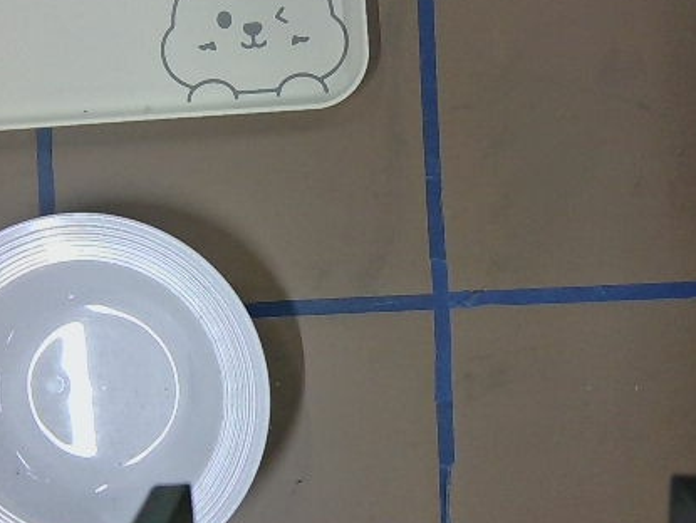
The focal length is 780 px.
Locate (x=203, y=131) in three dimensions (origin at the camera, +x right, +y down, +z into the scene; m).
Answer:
(-0.090, -0.081, 0.485)

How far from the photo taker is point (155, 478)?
0.492 meters

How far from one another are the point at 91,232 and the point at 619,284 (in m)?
0.319

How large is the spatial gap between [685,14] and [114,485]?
45.3cm

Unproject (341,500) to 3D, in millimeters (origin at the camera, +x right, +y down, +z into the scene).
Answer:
(-4, 149, 498)

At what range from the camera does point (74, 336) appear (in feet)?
1.613

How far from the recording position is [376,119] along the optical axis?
0.477 metres

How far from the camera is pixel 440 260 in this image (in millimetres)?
482

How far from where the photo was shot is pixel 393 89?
0.475m

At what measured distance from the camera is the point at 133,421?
0.497 metres

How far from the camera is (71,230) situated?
46.4 centimetres

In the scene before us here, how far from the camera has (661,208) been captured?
1.542 ft

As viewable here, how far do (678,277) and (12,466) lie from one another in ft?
1.391

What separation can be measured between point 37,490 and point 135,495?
0.195 feet

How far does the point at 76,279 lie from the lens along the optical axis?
0.476 meters

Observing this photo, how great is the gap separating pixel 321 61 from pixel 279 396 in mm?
210

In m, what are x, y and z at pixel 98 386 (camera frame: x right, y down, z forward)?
(-0.155, 0.077, 0.495)

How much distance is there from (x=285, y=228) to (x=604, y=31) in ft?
0.754
